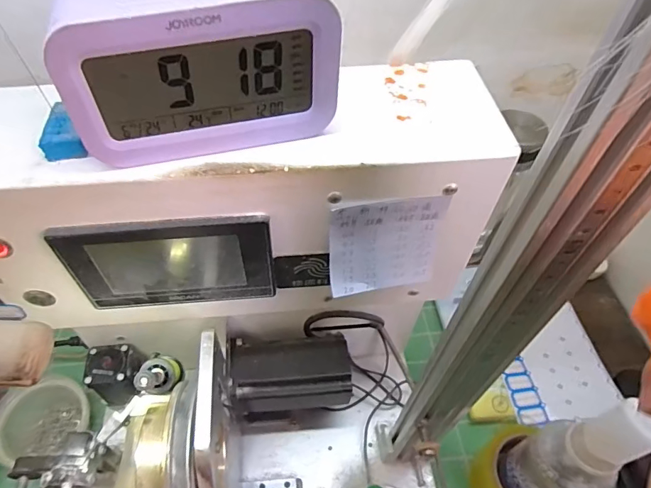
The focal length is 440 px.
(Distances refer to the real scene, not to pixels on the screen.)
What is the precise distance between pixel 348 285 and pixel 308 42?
159 mm

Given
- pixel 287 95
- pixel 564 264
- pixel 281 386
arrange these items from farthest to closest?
pixel 281 386 > pixel 287 95 > pixel 564 264

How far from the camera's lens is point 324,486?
0.428m

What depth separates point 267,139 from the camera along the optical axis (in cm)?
25.8

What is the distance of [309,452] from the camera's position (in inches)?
17.72

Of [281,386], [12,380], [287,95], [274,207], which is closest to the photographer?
[12,380]

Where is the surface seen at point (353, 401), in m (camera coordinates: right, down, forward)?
(0.031, 0.178, 0.484)

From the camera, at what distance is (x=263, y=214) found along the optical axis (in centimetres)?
27.1

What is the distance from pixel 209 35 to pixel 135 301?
195 mm

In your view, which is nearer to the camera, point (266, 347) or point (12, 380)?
point (12, 380)

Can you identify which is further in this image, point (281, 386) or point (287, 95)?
point (281, 386)

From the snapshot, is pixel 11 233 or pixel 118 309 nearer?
pixel 11 233

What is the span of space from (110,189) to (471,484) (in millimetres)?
451

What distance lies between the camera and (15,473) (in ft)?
1.049

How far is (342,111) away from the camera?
279 millimetres

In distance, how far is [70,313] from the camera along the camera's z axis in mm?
330

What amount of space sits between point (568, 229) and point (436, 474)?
35.9 cm

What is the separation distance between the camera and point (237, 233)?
10.76 inches

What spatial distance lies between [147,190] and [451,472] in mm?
418

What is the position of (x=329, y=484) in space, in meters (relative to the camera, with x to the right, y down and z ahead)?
(0.004, 0.244, 0.430)

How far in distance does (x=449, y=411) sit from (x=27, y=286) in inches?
12.79

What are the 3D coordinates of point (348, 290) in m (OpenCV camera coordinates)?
(0.016, 0.034, 0.314)

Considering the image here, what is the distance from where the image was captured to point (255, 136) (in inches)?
10.03
